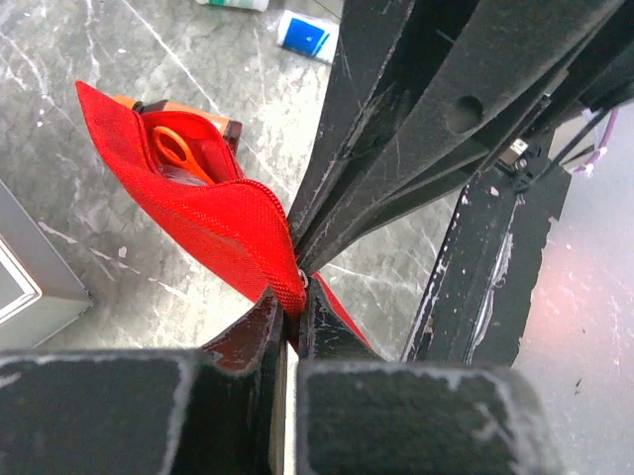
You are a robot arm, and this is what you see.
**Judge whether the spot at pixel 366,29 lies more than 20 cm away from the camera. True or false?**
false

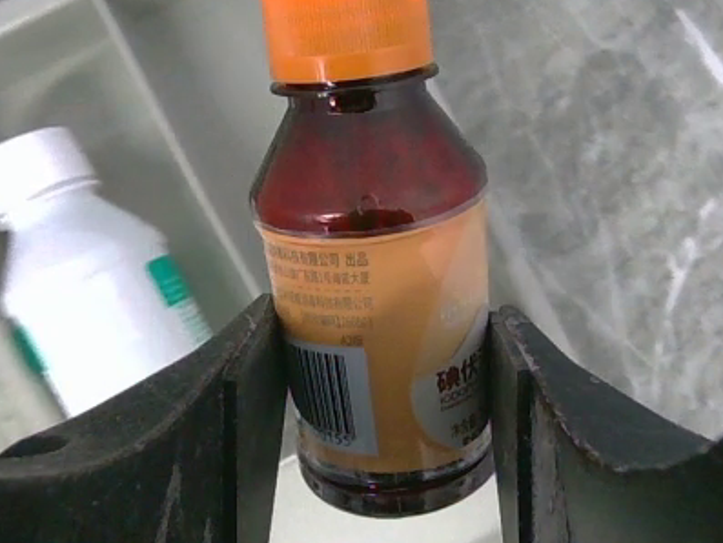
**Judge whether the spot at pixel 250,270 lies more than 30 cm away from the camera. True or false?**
false

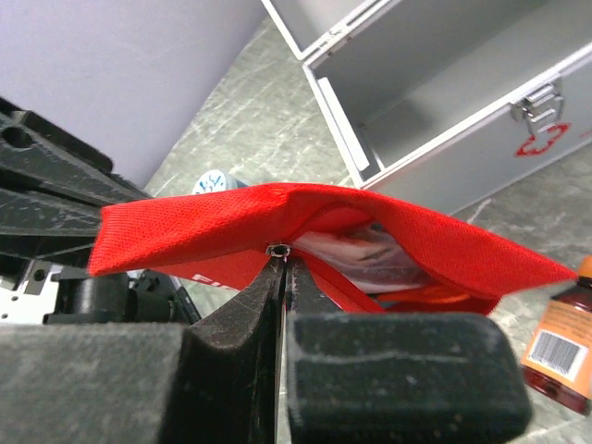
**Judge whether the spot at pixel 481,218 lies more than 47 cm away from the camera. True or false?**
false

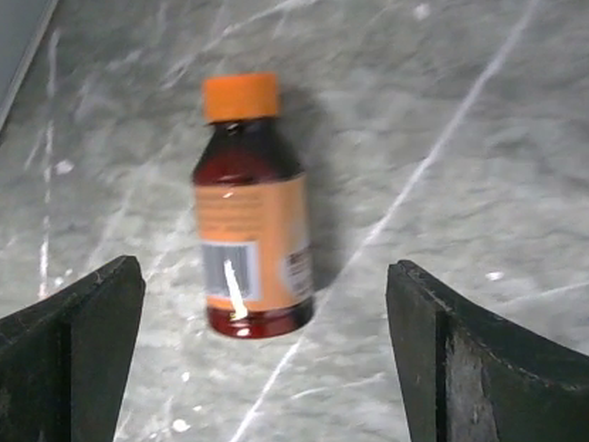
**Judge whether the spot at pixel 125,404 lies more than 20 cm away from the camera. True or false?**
true

